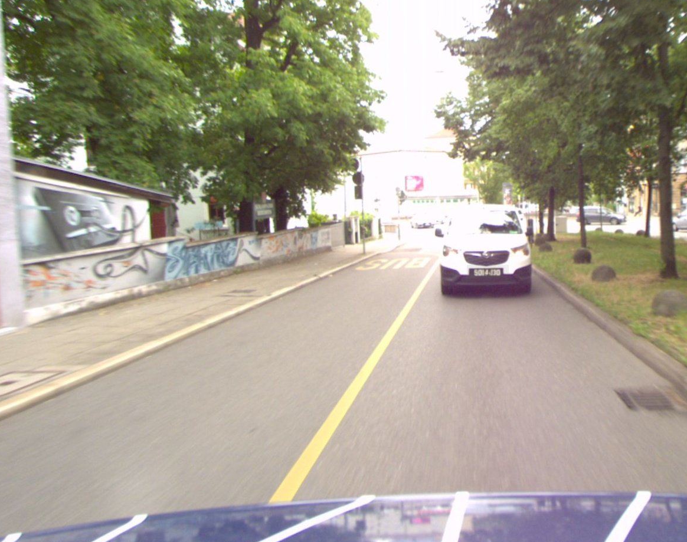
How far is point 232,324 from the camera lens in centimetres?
977

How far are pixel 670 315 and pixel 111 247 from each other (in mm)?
9990

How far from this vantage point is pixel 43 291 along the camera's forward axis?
31.9 ft

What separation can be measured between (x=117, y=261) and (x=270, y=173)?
1261 centimetres

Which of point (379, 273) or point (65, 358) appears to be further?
point (379, 273)

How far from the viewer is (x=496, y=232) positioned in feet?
35.5

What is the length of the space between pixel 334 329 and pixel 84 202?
5404mm

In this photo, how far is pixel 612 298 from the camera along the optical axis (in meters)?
7.68

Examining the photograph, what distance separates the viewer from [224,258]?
51.7 ft

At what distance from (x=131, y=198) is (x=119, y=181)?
2.26 metres

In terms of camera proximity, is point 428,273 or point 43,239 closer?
point 43,239

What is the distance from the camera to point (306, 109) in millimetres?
16095

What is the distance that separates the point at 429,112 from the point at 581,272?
14.3 metres

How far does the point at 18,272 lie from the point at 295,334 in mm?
4133

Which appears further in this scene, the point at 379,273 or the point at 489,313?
the point at 379,273

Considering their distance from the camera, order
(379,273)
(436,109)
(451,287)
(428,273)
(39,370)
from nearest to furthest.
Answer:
(39,370), (451,287), (428,273), (379,273), (436,109)

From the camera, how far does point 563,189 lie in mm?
22558

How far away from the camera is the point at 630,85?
6.54 m

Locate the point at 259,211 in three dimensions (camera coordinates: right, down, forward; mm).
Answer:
(-2486, -2030, 18824)

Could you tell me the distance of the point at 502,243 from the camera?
10416mm

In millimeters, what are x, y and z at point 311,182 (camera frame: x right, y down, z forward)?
(-1008, -3561, 22073)

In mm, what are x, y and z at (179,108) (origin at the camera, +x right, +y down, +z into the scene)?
(-4007, -4273, 14989)

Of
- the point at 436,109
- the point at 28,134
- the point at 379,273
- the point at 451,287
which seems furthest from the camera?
the point at 436,109
